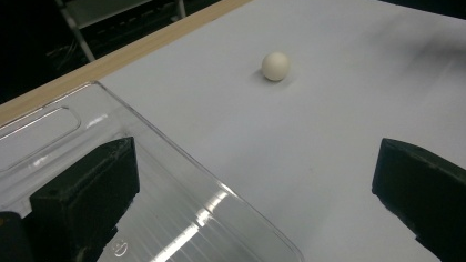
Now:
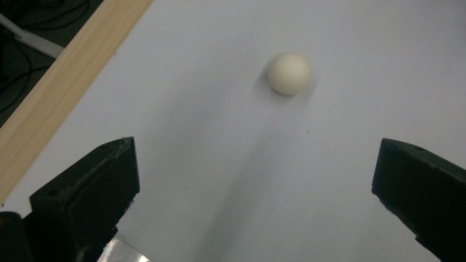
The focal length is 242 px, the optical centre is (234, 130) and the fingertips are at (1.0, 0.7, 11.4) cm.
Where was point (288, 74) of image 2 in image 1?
[274, 65]
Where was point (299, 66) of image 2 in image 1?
[281, 59]
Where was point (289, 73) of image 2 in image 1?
[274, 64]
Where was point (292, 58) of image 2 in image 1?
[276, 54]
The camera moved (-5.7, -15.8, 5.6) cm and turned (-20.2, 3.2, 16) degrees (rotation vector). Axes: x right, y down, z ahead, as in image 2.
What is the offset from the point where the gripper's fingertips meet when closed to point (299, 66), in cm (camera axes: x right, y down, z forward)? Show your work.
Match in image 1: (281, 59)
Lens distortion: small
Corrected for the turn = (281, 59) rotated by (20.2, -3.2, -16) degrees = (236, -59)
Shift in y = -59 − 66 = -125 px
Pixels from centre = -59 − 130 = -189 px
Depth = (focal length × move down − pixels from centre × move ahead) / shift = (242 × (-15.8) − (-189) × 5.6) / (-125) = (-3823.6 − (-1058.4)) / (-125) = -2765.2 / (-125) = 22.1 cm
Right of the camera = (x − centre x) × depth / focal length = (299 − 234) × 22.1 / 242 = 5.9 cm
Down from the camera = (y − centre y) × depth / focal length = (66 − 130) × 22.1 / 242 = -5.8 cm
Offset = (right, down, depth) − fingertips = (5.9, -5.8, 22.1) − (1.0, 0.7, 11.4) = (4.9, -6.5, 10.7) cm
Would closing now pinch that exact spot? no
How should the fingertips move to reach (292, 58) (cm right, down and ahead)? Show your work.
Match in image 1: (276, 54)
Lens distortion: small
Corrected for the turn = (276, 54) rotated by (20.2, -3.2, -16) degrees = (229, -64)
Shift in y = -64 − 58 = -122 px
Pixels from centre = -64 − 130 = -194 px
Depth = (focal length × move down − pixels from centre × move ahead) / shift = (242 × (-15.8) − (-194) × 5.6) / (-122) = (-3823.6 − (-1086.4)) / (-122) = -2737.2 / (-122) = 22.4 cm
Right of the camera = (x − centre x) × depth / focal length = (292 − 234) × 22.4 / 242 = 5.4 cm
Down from the camera = (y − centre y) × depth / focal length = (58 − 130) × 22.4 / 242 = -6.7 cm
Offset = (right, down, depth) − fingertips = (5.4, -6.7, 22.4) − (1.0, 0.7, 11.4) = (4.4, -7.4, 11.0) cm
Would closing now pinch that exact spot? no
